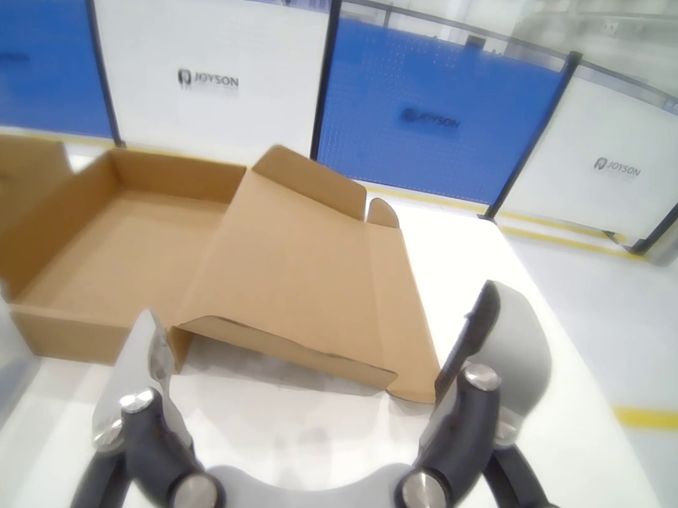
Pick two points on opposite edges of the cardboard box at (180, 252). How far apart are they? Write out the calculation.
Physical size ~ 48.5 cm
Endpoints: (7, 232), (414, 281)
Apparent size = sqrt((414 - 7)**2 + (281 - 232)**2) = 410 px
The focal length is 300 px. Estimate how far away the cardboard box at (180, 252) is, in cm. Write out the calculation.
Distance from the camera = focal length * physical size / apparent size = 300 * 48.5 / 410 = 35.5 cm
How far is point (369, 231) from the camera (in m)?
0.494
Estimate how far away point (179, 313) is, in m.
0.252
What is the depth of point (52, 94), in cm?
205.6
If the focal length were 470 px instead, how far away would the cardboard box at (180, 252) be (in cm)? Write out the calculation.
Distance from the camera = focal length * physical size / apparent size = 470 * 48.5 / 410 = 55.6 cm
